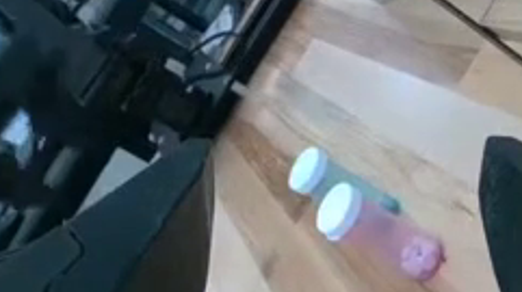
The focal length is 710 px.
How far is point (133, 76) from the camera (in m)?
0.749
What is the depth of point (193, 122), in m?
0.782
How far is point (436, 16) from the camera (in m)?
0.501
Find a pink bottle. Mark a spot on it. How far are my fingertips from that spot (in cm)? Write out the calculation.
Where the fingertips would meet: at (354, 172), depth: about 10.9 cm
Pink bottle: at (358, 221), depth: about 33.3 cm
Forward = object depth - fingertip depth = 33.3 - 10.9 = 22.4 cm
Right of the fingertips: about 2.4 cm
Down from the fingertips: about 6.2 cm
Distance = sqrt(forward^2 + right^2 + down^2) = sqrt(22.4^2 + 2.4^2 + 6.2^2) = 23.4 cm
